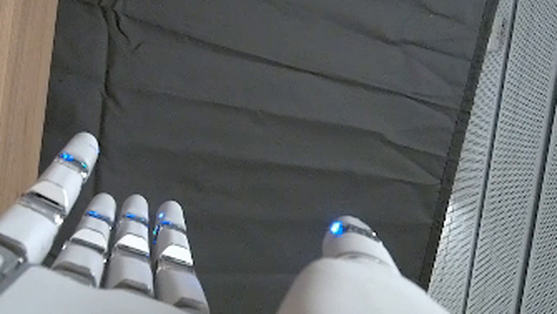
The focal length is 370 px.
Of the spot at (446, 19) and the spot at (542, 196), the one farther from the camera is the spot at (542, 196).
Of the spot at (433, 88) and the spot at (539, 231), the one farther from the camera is the spot at (539, 231).
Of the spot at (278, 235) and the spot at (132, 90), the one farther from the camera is the spot at (278, 235).
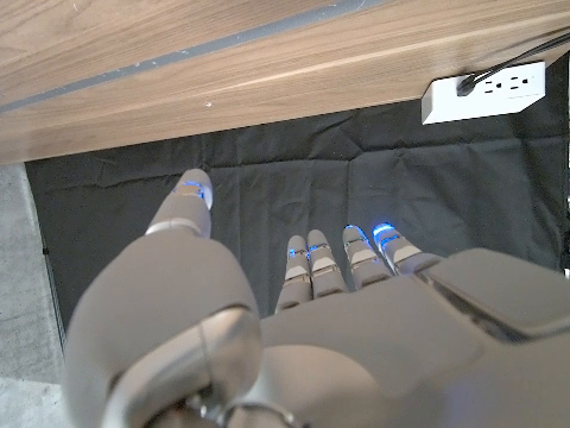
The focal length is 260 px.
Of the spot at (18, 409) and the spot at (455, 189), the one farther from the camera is the spot at (18, 409).
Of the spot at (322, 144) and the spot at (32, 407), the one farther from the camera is the spot at (32, 407).
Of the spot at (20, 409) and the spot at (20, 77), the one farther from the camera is the spot at (20, 409).
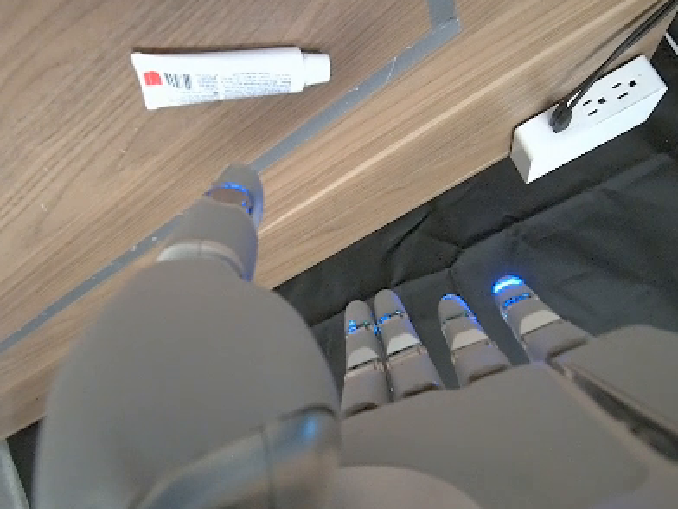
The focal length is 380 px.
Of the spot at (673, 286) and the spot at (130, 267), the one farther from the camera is the spot at (673, 286).
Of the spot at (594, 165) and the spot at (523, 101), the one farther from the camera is the spot at (594, 165).
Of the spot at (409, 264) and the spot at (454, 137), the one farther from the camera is the spot at (409, 264).
